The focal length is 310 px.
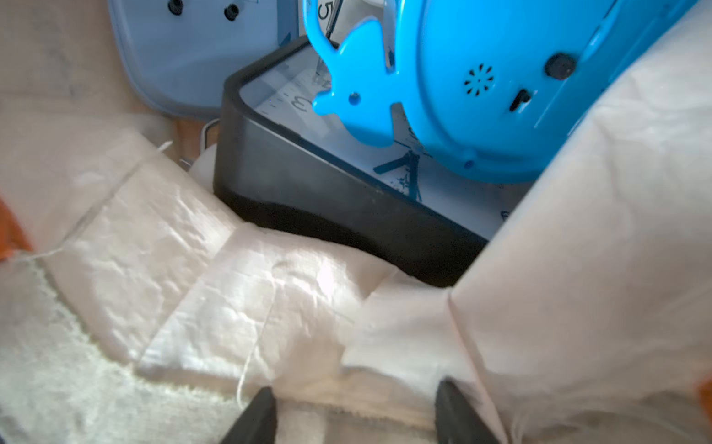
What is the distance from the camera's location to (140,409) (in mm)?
95

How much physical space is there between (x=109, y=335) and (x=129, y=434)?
32mm

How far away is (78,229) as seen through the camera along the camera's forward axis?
114 millimetres

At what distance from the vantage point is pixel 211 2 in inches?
6.89

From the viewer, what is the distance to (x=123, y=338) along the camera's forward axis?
0.105 m

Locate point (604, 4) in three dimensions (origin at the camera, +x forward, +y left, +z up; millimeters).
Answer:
(92, -72, 58)

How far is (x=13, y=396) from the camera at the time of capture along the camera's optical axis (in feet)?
0.314

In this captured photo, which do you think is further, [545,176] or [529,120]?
[529,120]

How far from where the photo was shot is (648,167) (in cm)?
8.1

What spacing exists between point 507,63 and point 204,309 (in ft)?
0.422

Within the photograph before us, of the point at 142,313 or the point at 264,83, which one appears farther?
the point at 264,83

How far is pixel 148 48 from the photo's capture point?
0.568ft

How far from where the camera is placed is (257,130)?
0.112 metres

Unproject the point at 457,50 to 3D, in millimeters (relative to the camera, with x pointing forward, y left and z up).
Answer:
(103, -33, 52)

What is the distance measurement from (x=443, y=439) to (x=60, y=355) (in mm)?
129

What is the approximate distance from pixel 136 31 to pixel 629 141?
0.736ft

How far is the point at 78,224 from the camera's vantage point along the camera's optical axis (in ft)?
0.377

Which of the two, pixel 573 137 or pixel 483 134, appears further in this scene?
pixel 483 134

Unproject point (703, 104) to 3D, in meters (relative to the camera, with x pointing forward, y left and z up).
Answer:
(0.074, -0.081, 0.025)

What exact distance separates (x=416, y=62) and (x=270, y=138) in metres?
0.056
